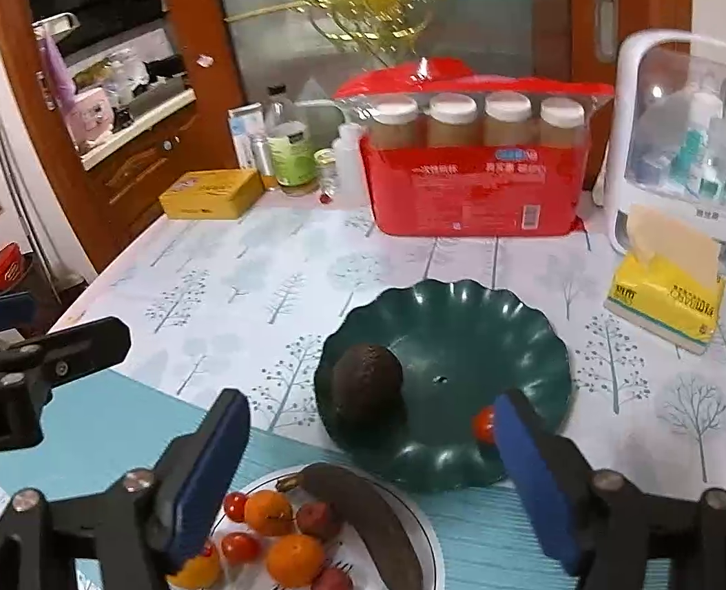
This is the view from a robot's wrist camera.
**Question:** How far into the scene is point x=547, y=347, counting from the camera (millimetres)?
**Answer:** about 381 millimetres

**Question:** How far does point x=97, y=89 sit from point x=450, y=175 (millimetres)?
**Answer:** about 1490 millimetres

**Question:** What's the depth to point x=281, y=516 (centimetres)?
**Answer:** about 29.1 centimetres

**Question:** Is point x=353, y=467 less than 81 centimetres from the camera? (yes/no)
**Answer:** yes

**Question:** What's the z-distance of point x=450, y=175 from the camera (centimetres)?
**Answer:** about 48.8 centimetres

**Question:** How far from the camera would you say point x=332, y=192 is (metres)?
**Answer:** about 0.696 metres

